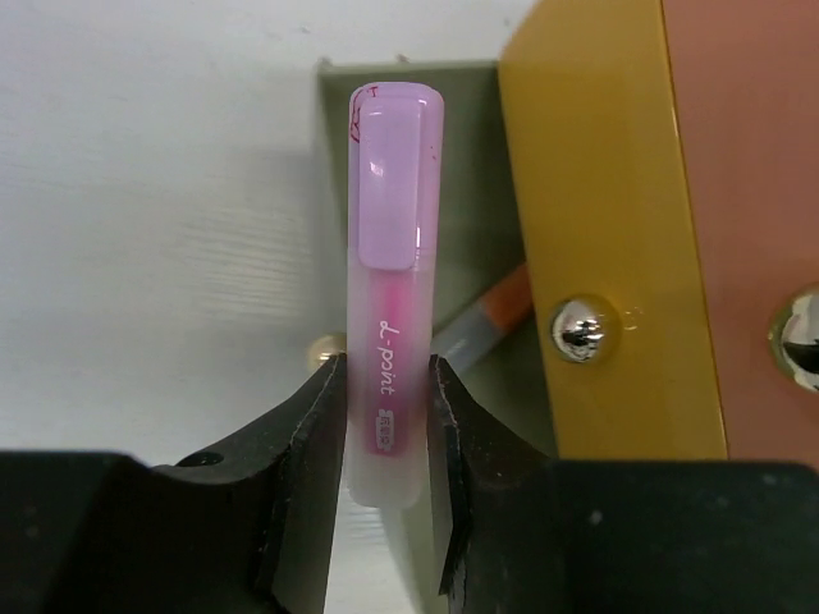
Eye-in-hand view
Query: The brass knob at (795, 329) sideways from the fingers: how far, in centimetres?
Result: 7.8 centimetres to the right.
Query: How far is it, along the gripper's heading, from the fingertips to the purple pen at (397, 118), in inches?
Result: About 1.4 inches.
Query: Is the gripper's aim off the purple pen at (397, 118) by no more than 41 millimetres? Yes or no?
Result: No.
